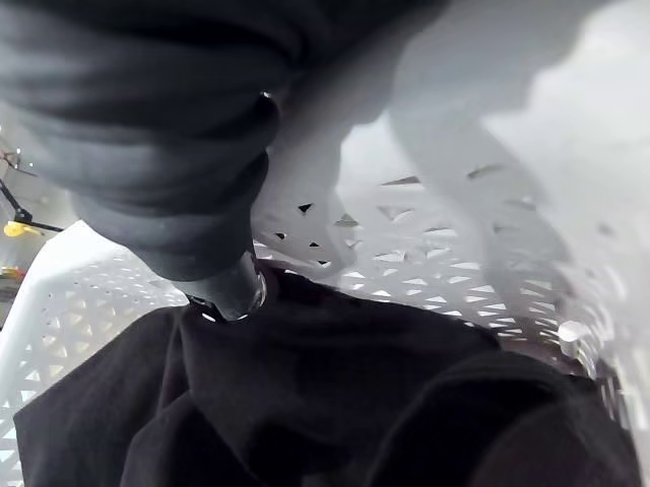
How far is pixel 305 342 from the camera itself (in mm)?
119

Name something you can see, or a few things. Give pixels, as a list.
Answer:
- black garment (336, 395)

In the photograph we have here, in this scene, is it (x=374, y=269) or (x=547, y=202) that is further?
(x=374, y=269)

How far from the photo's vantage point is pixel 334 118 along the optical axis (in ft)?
0.222

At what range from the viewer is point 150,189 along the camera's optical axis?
2.25 inches

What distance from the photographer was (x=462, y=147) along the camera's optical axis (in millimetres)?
65

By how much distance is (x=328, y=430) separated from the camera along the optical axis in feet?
0.349

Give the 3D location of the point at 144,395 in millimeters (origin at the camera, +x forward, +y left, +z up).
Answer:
(139, 78, -64)

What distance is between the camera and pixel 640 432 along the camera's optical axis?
85 mm

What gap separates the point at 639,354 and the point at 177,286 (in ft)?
0.433

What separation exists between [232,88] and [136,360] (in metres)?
0.143

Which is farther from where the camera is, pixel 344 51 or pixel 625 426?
pixel 625 426

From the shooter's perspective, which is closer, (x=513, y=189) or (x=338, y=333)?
(x=513, y=189)

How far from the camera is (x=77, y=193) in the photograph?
61 mm

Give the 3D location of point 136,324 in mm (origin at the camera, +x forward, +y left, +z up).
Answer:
(155, 92, -35)

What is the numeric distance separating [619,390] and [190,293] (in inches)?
5.35

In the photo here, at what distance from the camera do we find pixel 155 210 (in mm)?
63
